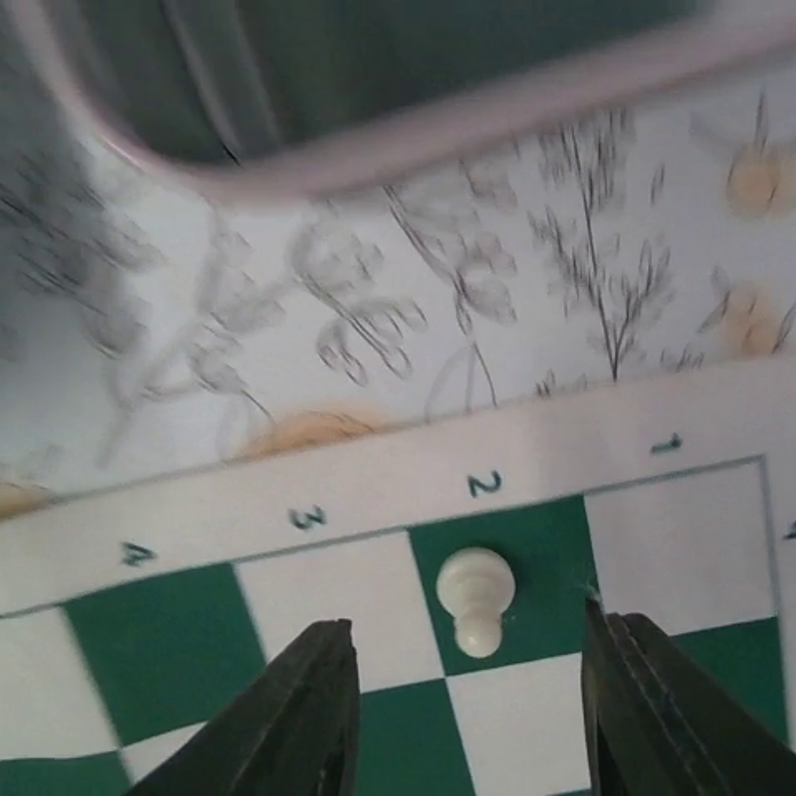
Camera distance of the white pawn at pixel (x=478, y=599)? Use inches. 5.6 in from the camera.
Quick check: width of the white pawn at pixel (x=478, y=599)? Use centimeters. My estimate is 1.5 cm.
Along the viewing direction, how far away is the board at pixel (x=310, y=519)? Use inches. The camera is 5.8 in from the board at pixel (x=310, y=519).
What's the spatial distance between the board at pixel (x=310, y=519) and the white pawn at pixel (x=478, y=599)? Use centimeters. Close to 3.8 cm.
